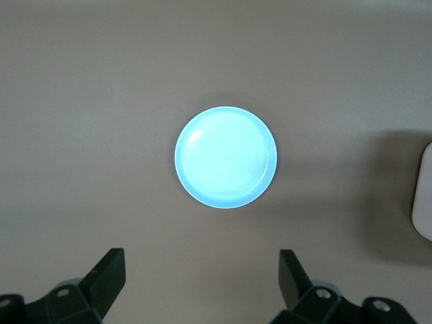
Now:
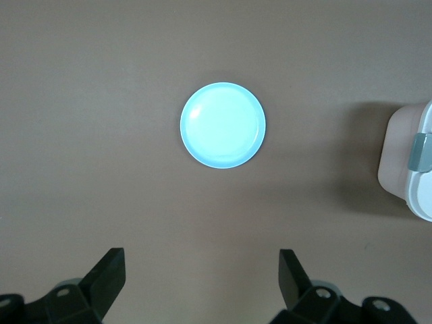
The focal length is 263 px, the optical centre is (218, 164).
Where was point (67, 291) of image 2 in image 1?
on the gripper
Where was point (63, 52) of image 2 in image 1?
[39, 71]
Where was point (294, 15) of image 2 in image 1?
[309, 30]
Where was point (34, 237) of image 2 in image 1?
out of view
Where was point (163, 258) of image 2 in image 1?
[151, 315]
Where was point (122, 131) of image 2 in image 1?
[106, 162]
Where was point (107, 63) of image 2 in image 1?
[91, 84]
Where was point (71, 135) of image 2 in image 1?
[46, 166]
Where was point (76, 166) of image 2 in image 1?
[51, 203]
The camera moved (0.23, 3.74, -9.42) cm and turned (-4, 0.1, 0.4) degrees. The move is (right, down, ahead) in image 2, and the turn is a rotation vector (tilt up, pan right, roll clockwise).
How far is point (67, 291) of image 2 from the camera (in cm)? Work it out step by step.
Same point in image 1: it moves with the camera, so can't triangulate
Estimated depth ≈ 10.5 cm
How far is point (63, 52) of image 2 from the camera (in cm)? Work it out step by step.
Same point in image 1: (39, 71)
Lens distortion: small
Without the rotation = (39, 71) rotated by (4, -0.1, -0.4) degrees = (33, 51)
Parallax in x = 33 - 63 = -30 px
Pixels from centre = 33 - 218 = -185 px
Depth = (focal length * move right - pixels from centre * move ahead) / parallax = (263 * 0.23 - (-185) * (-9.42)) / (-30) = (60.49 - 1742.7) / (-30) = -1682.21 / (-30) = 56.1 cm
